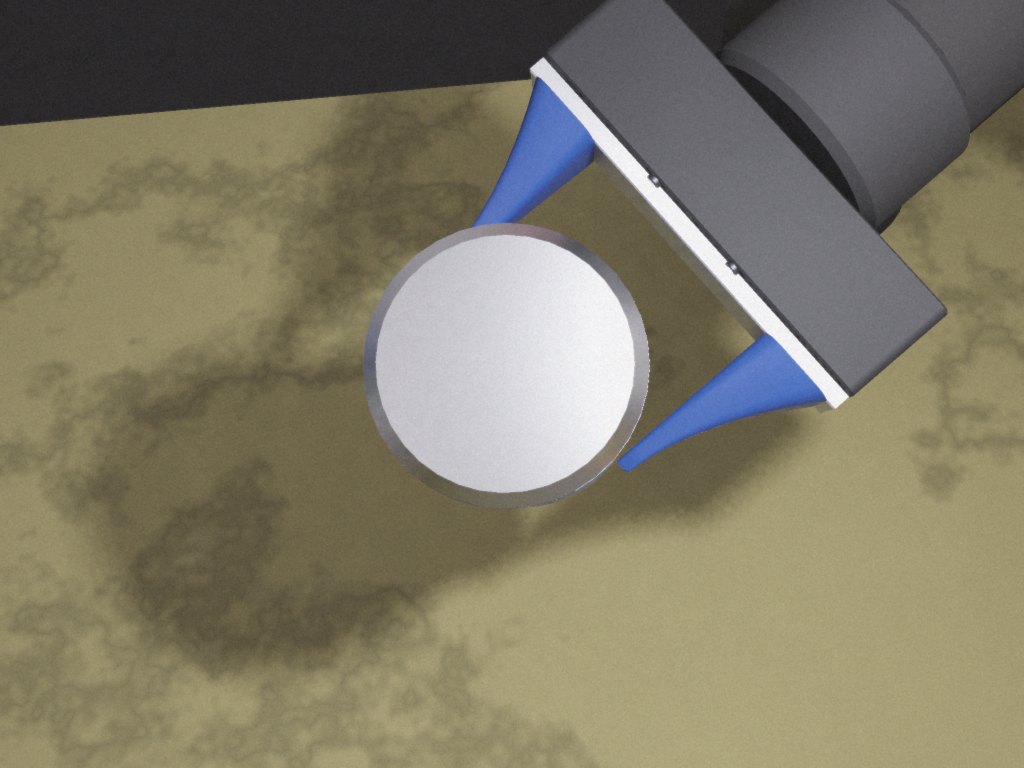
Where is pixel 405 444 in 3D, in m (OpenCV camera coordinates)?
(-0.027, 0.015, 0.335)

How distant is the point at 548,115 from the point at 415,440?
0.359 ft

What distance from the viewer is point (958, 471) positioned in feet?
2.05

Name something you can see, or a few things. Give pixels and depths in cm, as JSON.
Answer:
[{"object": "can", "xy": [506, 366], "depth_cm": 33.6}]

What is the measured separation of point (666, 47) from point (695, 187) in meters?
0.04

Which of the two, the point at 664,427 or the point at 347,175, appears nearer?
the point at 664,427

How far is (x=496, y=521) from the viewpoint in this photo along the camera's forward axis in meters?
0.61

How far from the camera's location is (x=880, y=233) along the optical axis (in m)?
0.69

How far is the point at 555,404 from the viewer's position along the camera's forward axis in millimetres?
334

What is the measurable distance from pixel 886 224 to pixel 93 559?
1.411ft

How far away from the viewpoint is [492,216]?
390 millimetres

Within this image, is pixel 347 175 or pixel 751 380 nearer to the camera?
pixel 751 380

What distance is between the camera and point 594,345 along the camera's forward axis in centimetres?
33.5

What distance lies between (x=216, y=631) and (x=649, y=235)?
30.1 cm

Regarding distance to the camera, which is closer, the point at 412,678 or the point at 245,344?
the point at 412,678

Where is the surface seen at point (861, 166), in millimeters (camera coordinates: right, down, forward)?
(96, -60, 362)

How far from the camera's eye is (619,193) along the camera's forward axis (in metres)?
0.72

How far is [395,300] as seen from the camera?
0.34m
